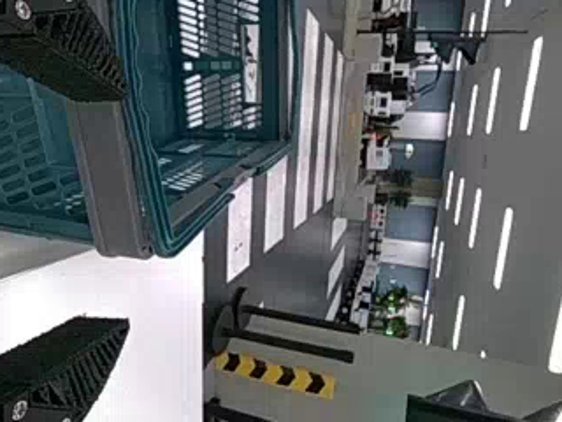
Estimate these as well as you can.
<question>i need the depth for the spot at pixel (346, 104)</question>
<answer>678.4 centimetres</answer>
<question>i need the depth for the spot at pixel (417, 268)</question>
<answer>1385.0 centimetres</answer>
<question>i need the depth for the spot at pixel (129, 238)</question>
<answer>21.6 centimetres</answer>
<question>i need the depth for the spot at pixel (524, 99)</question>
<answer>568.6 centimetres</answer>
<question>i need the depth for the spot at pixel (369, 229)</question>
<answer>1395.7 centimetres</answer>
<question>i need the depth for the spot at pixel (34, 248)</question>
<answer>32.2 centimetres</answer>
